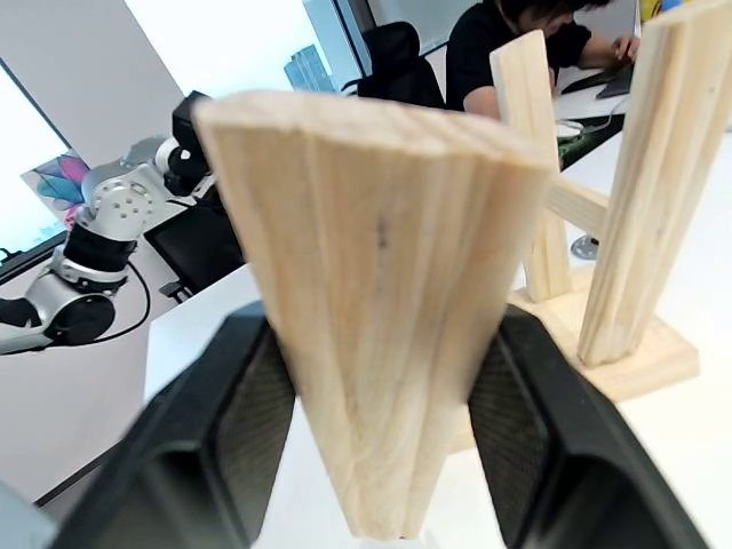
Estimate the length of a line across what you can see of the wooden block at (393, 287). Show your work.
Real size ≈ 4.9 cm
Endpoints: (277, 332), (529, 236)
Size in pixels = √((529 − 277)² + (332 − 236)²) = 270 px
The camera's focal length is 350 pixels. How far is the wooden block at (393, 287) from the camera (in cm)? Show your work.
Depth = focal length × real size / size in pixels = 350 × 4.9 / 270 = 6.4 cm
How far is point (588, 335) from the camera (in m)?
0.231
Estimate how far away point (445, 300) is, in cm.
6.1
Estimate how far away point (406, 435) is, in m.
0.086
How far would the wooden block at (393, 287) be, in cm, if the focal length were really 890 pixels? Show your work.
Depth = focal length × real size / size in pixels = 890 × 4.9 / 270 = 16.2 cm
